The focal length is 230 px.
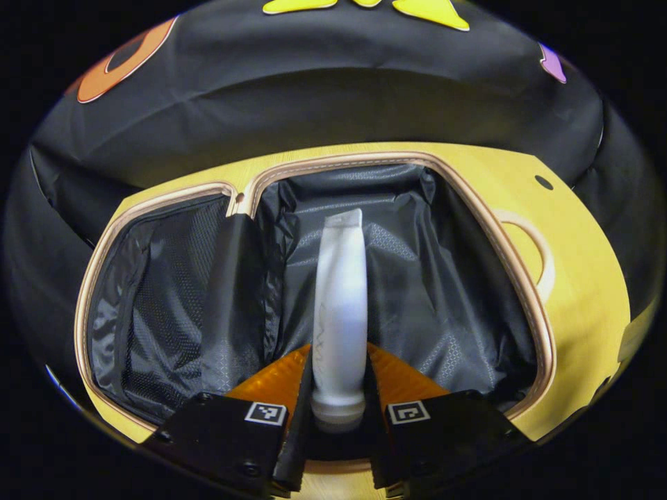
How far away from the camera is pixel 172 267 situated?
0.616 feet

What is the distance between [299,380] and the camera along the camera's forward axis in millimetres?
91

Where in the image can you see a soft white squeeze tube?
[339,312]

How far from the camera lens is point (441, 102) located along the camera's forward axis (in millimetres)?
279

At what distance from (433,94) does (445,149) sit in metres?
0.138

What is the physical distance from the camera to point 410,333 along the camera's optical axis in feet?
0.581

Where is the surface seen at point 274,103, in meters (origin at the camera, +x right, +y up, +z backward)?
(-0.096, 0.262, -0.265)

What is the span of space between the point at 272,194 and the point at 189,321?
16.7cm

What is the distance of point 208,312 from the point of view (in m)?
0.130

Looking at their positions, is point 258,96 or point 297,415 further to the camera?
point 258,96

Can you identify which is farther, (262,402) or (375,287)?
(375,287)

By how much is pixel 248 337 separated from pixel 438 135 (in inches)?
19.06

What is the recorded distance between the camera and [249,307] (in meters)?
0.148

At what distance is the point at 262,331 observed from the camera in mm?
156

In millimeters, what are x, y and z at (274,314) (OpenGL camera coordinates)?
(-50, -61, -172)

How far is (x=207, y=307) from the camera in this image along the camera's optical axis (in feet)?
0.438

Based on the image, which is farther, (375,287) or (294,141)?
(294,141)

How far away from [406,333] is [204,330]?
16.5 centimetres
